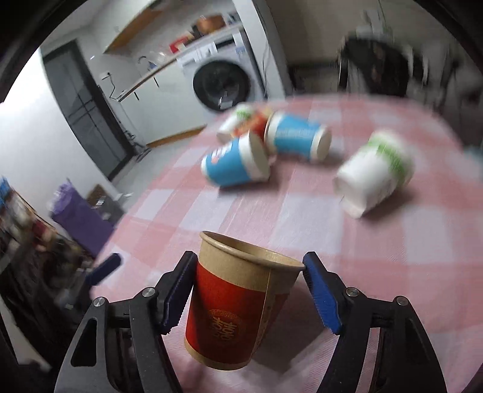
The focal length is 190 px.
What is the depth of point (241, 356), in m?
0.089
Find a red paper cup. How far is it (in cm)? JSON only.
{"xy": [244, 283], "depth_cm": 8.5}
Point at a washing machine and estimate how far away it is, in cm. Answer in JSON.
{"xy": [220, 68], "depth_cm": 116.0}
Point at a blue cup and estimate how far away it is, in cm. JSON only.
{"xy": [240, 161], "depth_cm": 23.2}
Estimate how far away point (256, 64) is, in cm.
104.4
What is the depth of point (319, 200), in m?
0.214
